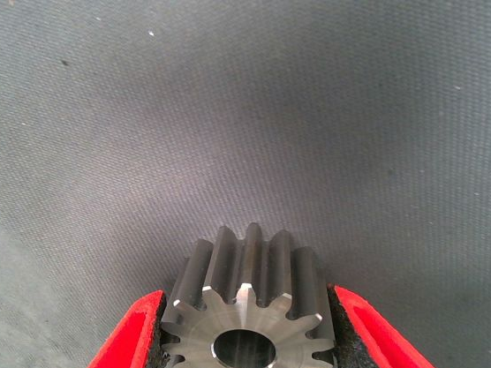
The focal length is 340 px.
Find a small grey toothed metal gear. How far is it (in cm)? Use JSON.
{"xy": [246, 318], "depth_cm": 7.4}
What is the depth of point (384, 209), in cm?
8.1
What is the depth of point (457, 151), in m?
0.071
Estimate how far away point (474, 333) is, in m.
0.094
